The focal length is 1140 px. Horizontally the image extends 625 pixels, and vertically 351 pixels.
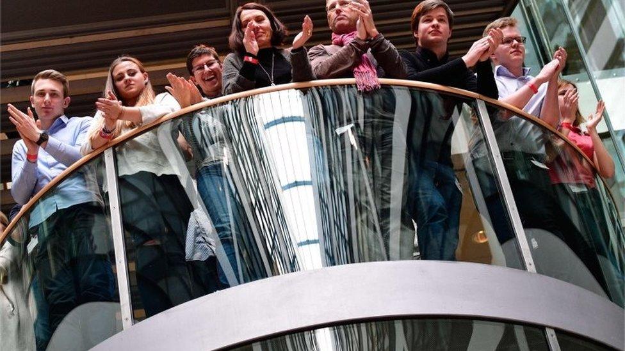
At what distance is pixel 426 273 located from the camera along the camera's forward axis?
5.52 metres

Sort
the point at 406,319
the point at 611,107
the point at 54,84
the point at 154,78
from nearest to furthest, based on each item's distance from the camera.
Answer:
the point at 406,319 → the point at 54,84 → the point at 611,107 → the point at 154,78

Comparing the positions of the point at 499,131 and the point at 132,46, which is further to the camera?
the point at 132,46

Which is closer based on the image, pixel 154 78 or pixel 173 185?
pixel 173 185

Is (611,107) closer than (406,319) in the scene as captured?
No

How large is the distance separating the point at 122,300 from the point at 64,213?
711 mm

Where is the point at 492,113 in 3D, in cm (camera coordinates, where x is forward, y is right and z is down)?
(625, 99, -34)

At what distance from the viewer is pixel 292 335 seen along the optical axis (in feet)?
17.4

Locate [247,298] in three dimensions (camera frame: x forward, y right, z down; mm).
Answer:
(5426, -310, 589)

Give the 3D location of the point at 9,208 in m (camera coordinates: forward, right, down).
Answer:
(13.73, -3.66, 0.40)

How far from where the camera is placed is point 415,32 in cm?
686

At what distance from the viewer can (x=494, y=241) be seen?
580 centimetres

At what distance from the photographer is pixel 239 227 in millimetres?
5652

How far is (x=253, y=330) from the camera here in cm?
530

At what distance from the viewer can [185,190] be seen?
5.79 m

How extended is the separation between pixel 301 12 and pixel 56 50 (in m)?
2.49

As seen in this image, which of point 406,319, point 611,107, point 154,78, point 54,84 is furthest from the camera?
point 154,78

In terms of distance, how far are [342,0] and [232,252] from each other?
1940 mm

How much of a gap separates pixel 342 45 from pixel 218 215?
4.90 ft

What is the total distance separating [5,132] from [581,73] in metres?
6.25

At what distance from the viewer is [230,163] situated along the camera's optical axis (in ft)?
19.2

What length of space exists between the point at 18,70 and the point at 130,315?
260 inches

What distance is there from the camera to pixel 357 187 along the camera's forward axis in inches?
225
